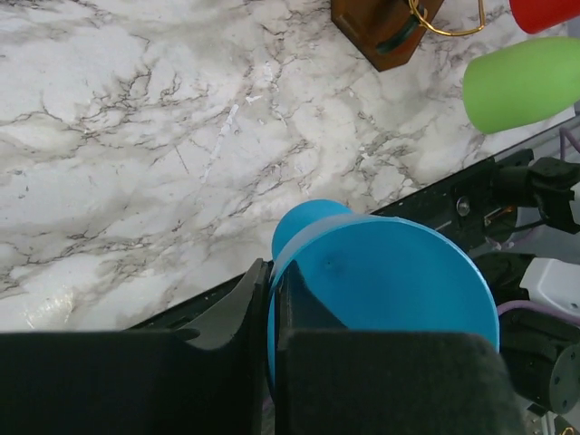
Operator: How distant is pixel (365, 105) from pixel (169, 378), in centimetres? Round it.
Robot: Around 45 centimetres, point to point.
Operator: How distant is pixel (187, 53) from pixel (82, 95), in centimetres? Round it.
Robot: Around 10 centimetres, point to point.
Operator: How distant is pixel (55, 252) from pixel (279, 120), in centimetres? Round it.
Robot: Around 25 centimetres, point to point.
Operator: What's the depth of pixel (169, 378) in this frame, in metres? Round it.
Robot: Looks like 0.03 metres.
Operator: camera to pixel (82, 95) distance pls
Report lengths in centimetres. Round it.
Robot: I'd estimate 31 centimetres.
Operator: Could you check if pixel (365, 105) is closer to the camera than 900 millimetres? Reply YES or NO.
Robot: YES
